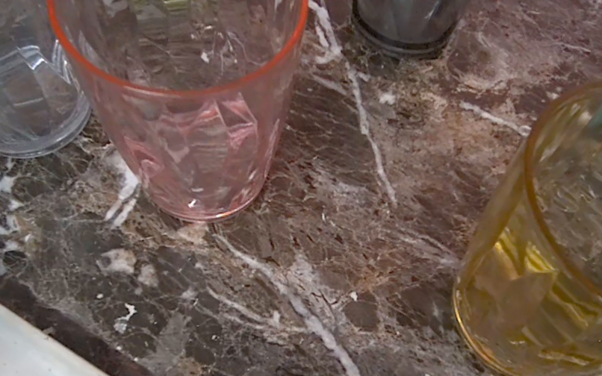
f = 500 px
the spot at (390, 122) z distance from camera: 27.9 cm
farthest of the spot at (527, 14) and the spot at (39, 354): the spot at (527, 14)
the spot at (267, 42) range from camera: 21.8 cm
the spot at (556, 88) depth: 30.2 cm
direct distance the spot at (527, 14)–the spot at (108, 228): 27.3 cm
